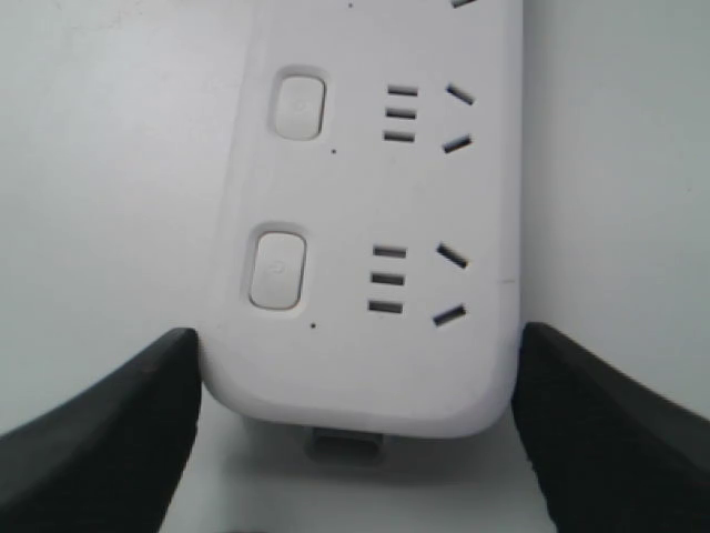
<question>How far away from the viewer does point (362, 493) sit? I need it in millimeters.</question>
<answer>About 133 millimeters.</answer>
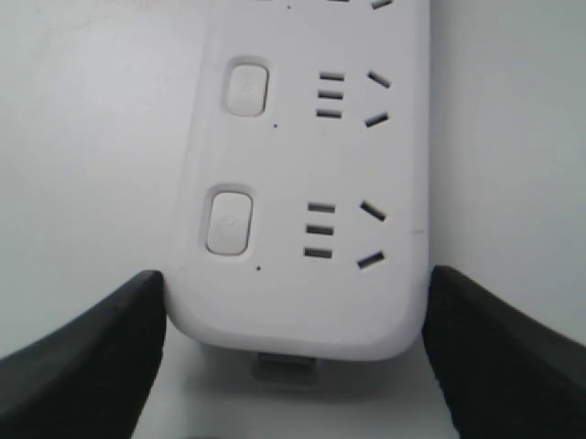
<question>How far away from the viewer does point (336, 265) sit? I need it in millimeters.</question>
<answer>About 105 millimeters.</answer>
